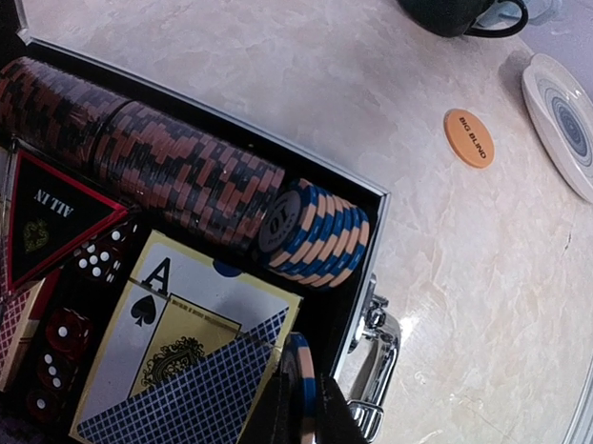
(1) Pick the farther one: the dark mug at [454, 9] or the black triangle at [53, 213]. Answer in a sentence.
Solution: Of the dark mug at [454, 9] and the black triangle at [53, 213], the one farther from the camera is the dark mug.
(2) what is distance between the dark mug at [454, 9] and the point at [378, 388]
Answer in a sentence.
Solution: The distance from the dark mug at [454, 9] to the point at [378, 388] is 28.7 cm.
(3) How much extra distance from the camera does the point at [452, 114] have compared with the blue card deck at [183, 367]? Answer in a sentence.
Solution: Along the optical axis, the point at [452, 114] is offset behind the blue card deck at [183, 367] by 11.1 cm.
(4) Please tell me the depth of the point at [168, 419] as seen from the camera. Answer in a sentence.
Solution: Seen from the camera, the point at [168, 419] lies at a depth of 10.2 cm.
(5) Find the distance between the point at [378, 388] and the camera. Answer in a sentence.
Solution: The z-distance from the camera to the point at [378, 388] is 14.3 cm.
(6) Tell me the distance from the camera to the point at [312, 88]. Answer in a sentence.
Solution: In this image, the depth of the point at [312, 88] is roughly 19.4 cm.
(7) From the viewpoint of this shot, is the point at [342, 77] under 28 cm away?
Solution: yes
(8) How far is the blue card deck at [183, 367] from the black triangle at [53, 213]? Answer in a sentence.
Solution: Measured point to point, the blue card deck at [183, 367] and the black triangle at [53, 213] are 7.6 cm apart.
